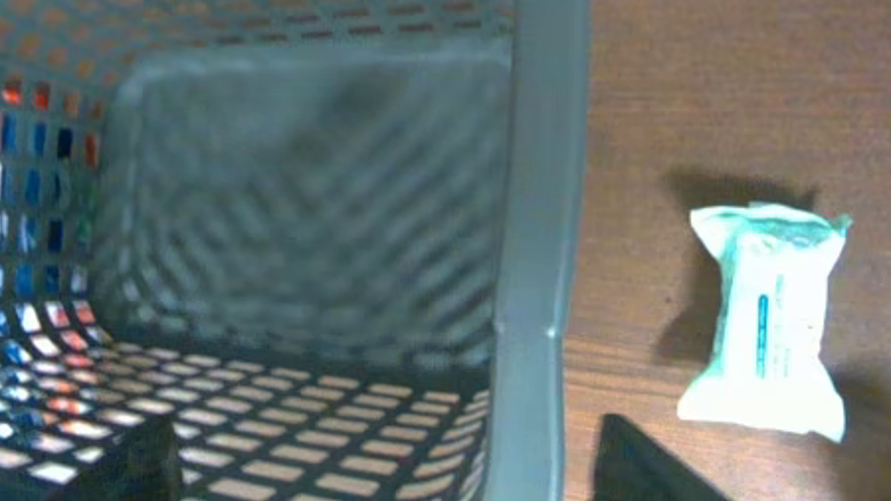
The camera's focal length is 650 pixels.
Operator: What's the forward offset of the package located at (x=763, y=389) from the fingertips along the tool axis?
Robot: about 8.0 inches
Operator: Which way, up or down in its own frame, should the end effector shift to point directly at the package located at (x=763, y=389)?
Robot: down
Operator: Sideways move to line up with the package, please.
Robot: 7.8 inches to the right
